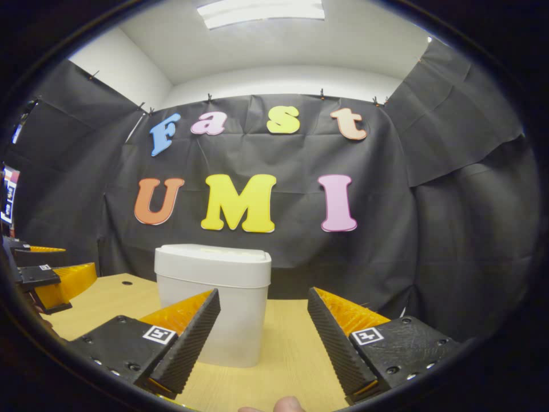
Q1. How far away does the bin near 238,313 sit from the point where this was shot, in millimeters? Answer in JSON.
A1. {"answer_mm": 242}

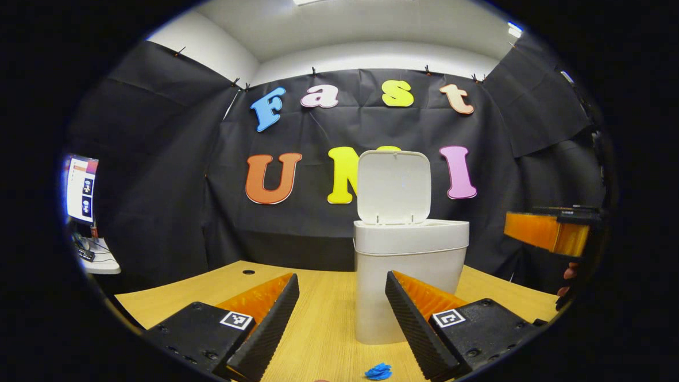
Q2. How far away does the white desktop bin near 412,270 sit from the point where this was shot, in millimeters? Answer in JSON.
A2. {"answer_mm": 217}

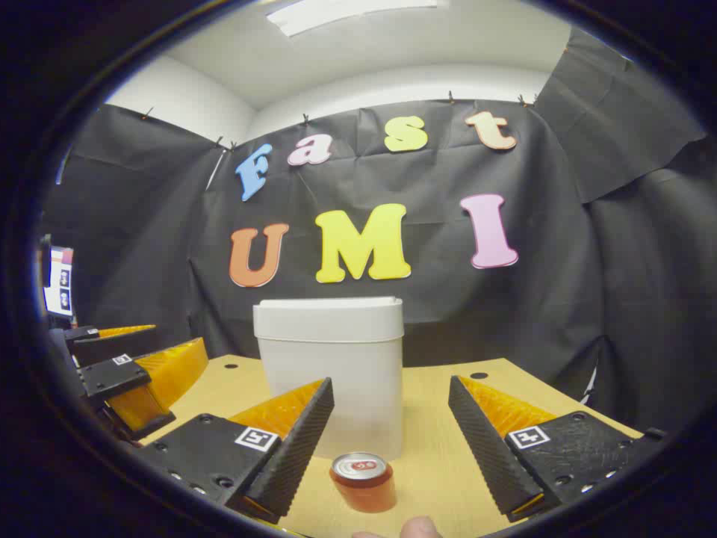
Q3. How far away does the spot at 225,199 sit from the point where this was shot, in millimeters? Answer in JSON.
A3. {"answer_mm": 1137}

